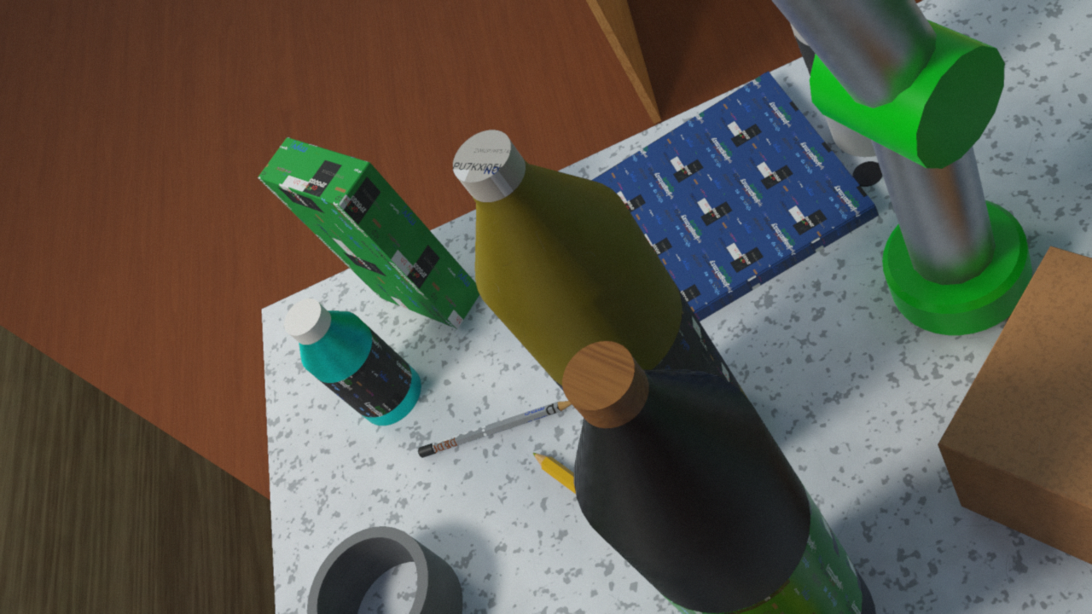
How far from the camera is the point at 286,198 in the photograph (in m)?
0.851

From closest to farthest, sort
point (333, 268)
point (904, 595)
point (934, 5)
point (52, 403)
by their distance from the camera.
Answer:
point (904, 595)
point (934, 5)
point (52, 403)
point (333, 268)

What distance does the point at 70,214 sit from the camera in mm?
2714

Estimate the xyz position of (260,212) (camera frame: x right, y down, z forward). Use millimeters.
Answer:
(-586, -194, 2424)

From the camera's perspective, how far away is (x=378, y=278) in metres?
0.913

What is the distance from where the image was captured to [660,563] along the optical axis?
0.499 meters

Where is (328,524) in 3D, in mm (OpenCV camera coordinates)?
(-161, 161, 873)

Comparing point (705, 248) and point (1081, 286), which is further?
point (705, 248)

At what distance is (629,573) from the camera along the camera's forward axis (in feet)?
2.462

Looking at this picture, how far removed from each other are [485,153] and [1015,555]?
0.375 m

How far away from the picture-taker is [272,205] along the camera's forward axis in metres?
2.419

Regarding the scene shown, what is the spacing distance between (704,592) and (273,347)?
56.6 cm

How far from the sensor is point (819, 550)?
56.5 cm

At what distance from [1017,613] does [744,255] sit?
298 mm

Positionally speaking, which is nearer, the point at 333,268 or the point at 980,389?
the point at 980,389

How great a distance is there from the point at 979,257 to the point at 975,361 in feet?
0.220

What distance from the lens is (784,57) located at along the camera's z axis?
2038mm
